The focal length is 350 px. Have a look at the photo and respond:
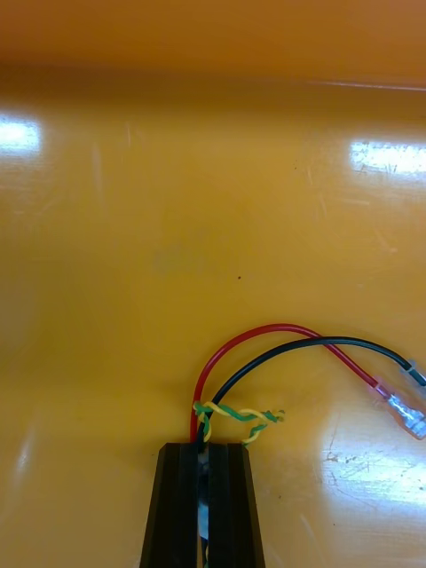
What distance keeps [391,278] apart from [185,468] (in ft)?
0.257

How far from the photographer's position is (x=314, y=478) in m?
0.108

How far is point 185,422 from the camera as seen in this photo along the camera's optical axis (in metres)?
0.106

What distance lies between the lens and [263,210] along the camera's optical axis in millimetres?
95

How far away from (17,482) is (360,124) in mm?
146

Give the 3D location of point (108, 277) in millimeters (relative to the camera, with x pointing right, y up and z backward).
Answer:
(-27, 2, -98)

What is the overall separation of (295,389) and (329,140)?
0.070m

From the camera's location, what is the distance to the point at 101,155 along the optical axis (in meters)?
0.093

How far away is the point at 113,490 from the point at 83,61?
0.124 meters

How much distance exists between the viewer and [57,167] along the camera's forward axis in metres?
0.094

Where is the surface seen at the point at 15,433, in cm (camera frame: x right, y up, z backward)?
(-5.8, -4.6, -10.6)

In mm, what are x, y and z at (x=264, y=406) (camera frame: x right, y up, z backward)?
(18, -37, -104)

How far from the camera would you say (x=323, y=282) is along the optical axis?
9.8cm

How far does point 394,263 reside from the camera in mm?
97

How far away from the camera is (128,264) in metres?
0.098

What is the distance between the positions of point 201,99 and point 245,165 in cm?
2.0

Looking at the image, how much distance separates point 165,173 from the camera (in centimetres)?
9.4

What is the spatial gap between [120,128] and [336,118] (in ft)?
0.187
